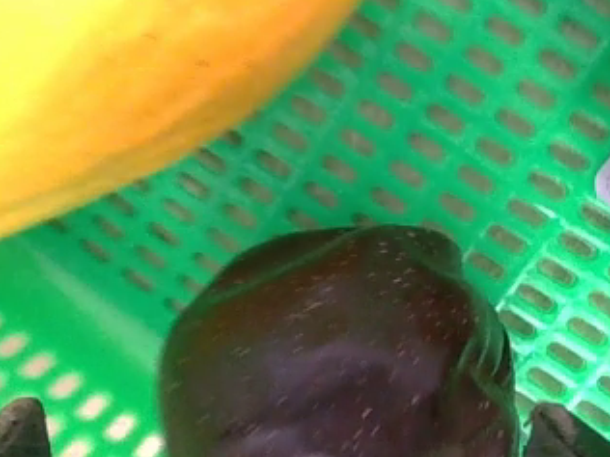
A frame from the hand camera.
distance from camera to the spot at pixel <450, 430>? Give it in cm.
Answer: Around 10.4 cm.
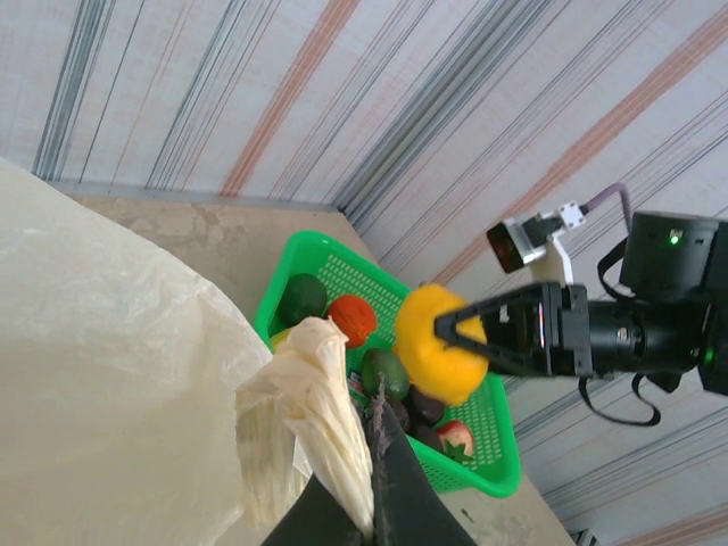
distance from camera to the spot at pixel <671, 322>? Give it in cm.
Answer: Around 32.5 cm.
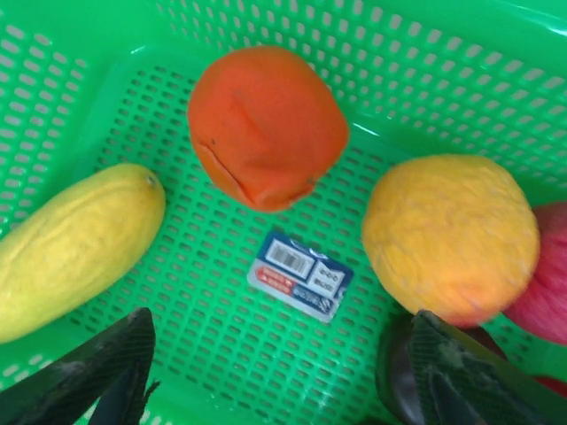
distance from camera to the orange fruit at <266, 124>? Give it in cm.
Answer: Around 13.9 cm.
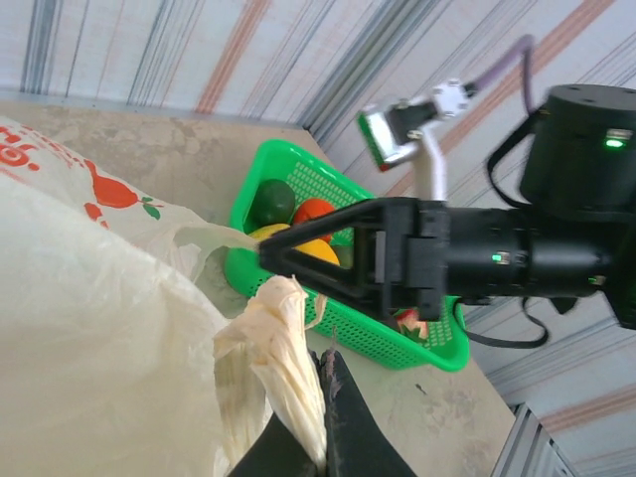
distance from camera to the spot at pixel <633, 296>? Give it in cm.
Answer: Around 20.8 cm.
